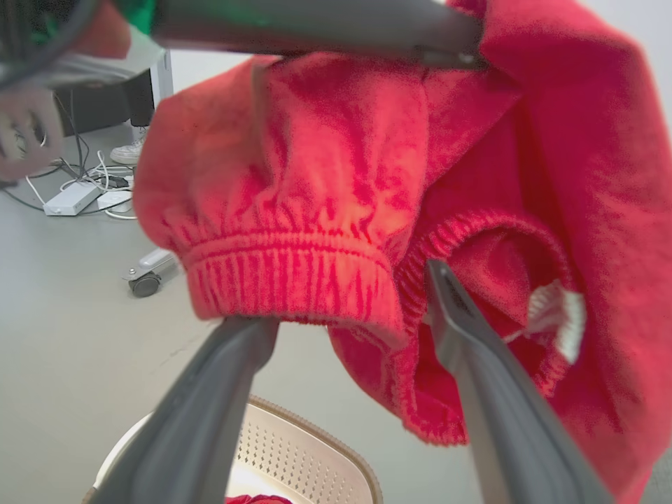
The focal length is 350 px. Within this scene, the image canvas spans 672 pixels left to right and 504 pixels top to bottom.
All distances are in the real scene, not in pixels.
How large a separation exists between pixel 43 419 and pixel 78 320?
0.753 ft

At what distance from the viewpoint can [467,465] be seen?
557 millimetres

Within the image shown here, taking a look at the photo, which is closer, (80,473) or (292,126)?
(292,126)

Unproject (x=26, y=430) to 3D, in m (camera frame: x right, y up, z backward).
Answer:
(-0.487, -0.282, -0.543)

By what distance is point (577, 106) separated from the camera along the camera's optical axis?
0.081 meters

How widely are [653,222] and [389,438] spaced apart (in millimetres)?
619

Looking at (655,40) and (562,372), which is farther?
(655,40)

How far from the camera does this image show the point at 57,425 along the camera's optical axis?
1.825ft

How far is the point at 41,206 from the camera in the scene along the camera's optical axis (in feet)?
3.593

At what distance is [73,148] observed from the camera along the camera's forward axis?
1.479m

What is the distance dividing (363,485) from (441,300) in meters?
0.411

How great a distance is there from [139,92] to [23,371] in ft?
3.431

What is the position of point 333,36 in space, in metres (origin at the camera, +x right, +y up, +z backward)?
(-0.001, 0.041, -0.064)

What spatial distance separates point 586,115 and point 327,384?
0.671 meters

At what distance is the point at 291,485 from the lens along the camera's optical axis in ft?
1.616

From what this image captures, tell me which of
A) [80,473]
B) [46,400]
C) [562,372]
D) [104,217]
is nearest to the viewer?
[562,372]

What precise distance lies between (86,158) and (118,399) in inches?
47.69

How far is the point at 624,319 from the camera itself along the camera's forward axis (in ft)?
0.283

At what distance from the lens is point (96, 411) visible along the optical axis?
1.916ft

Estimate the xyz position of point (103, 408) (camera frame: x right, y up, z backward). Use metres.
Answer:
(-0.391, -0.264, -0.589)

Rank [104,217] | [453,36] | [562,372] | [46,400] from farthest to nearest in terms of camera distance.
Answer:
[104,217] > [46,400] > [562,372] > [453,36]

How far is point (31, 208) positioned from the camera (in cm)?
107.5

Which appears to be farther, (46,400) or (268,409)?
(46,400)
